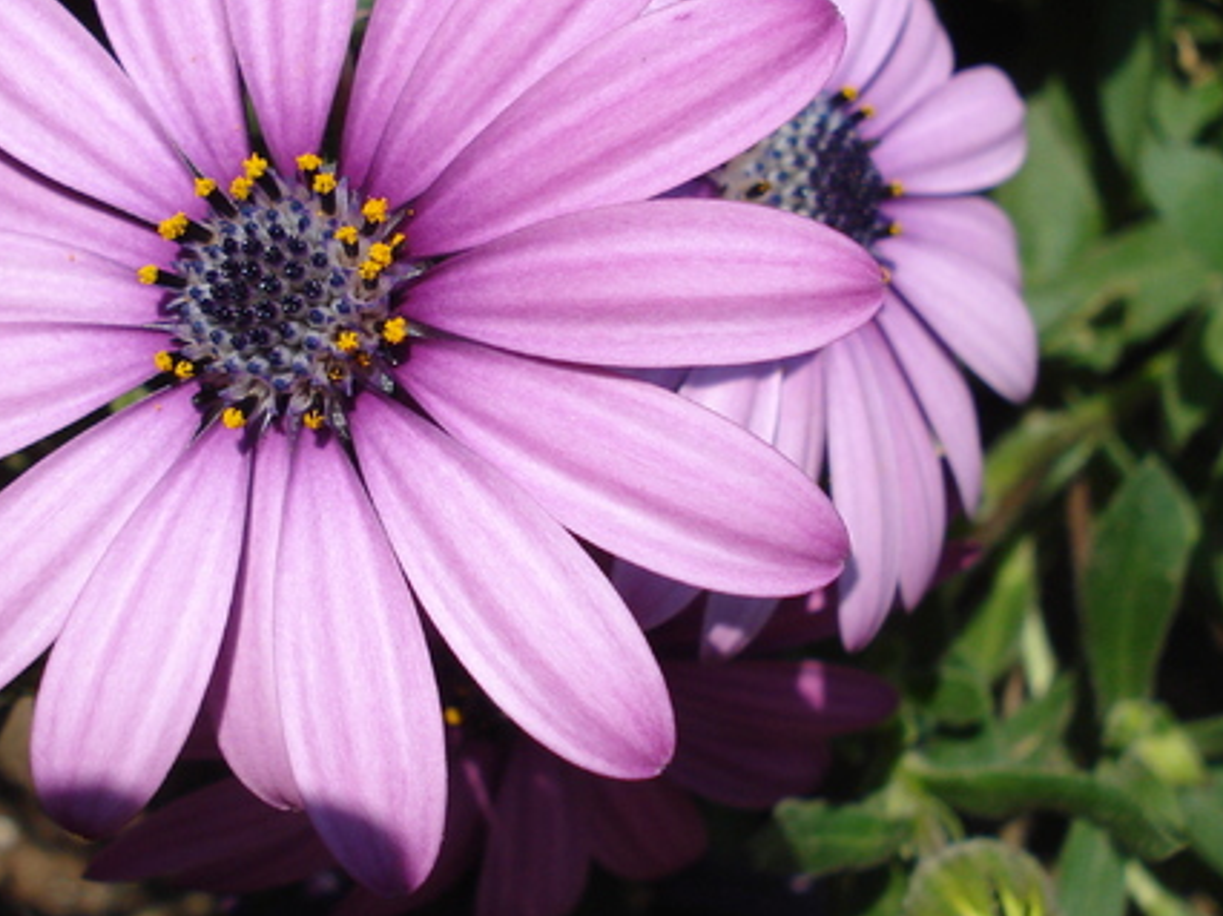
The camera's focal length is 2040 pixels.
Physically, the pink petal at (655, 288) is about 1 inch in length.
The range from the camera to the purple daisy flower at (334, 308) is 5 inches.
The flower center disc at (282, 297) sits 5 inches from the camera.
